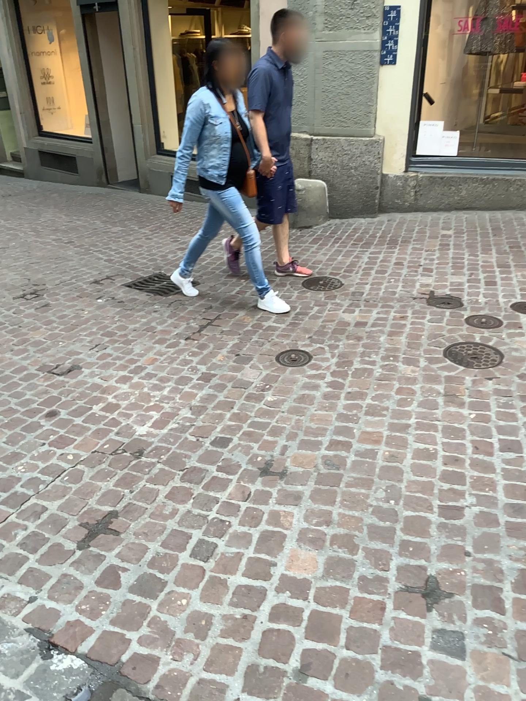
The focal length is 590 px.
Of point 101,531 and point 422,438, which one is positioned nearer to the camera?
point 101,531

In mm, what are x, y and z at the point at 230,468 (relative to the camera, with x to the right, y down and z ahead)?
(-127, 501, 2340)

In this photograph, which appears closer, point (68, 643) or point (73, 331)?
point (68, 643)

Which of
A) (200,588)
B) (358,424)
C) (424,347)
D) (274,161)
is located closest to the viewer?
(200,588)

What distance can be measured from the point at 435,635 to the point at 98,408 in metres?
1.81

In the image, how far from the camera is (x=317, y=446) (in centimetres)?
243

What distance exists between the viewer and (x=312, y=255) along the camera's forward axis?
4.77 metres

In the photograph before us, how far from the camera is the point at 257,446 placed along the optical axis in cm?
246

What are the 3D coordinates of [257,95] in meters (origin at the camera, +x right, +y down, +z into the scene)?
(-0.03, -1.60, 3.80)

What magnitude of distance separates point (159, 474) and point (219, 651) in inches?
33.3

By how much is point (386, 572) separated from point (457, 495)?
1.51ft

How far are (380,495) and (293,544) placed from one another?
1.30 ft

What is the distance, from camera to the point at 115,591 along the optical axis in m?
1.80

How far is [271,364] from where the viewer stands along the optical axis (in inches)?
123

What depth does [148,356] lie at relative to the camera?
10.8 feet

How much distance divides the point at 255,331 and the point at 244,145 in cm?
121

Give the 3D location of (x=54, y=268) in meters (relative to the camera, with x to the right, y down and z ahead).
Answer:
(-1.74, -0.63, 4.91)

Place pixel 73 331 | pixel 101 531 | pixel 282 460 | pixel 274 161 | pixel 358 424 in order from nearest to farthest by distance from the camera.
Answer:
pixel 101 531 → pixel 282 460 → pixel 358 424 → pixel 73 331 → pixel 274 161

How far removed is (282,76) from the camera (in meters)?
3.85

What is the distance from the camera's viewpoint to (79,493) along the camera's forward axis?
223 centimetres

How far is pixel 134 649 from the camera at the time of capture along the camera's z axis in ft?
5.33

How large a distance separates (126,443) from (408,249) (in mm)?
3084

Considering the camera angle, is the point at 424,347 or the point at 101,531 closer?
the point at 101,531
